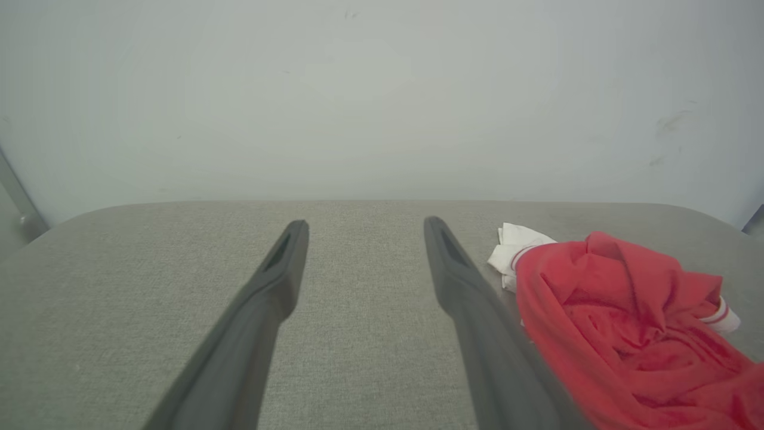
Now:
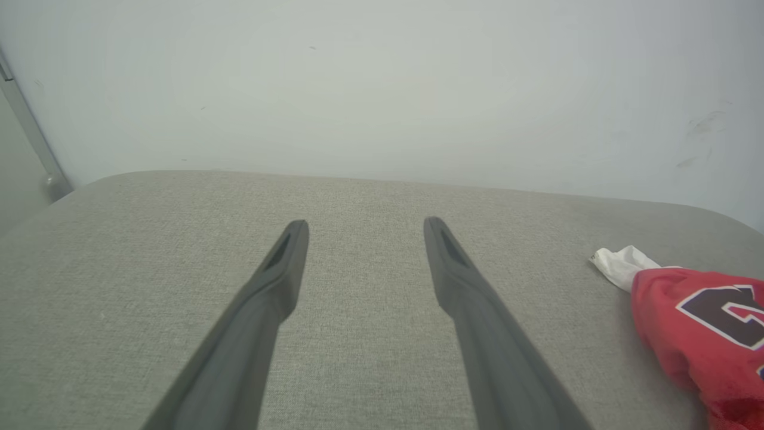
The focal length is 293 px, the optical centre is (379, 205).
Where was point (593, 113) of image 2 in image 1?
[565, 120]
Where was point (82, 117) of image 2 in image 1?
[55, 154]
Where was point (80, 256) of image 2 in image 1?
[54, 303]
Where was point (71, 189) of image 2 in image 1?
[47, 227]
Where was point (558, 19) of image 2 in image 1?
[524, 33]
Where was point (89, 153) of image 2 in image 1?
[64, 189]
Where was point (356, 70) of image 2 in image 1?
[331, 92]
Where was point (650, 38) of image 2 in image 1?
[613, 46]
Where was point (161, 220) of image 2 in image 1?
[137, 259]
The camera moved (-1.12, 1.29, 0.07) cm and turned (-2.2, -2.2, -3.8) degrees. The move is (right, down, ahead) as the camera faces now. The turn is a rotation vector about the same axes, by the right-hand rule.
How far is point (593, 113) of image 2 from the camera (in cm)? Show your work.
Same point in image 1: (565, 120)
Lens distortion: small
Without the rotation = (565, 120) rotated by (2.2, 2.2, 3.8) degrees = (589, 119)
Disparity in y = 119 - 113 = 6 px, too small to triangulate
Depth ≈ 57.6 cm
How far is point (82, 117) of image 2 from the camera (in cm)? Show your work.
Same point in image 1: (55, 154)
Lens distortion: too large to triangulate
Depth ≈ 53.7 cm
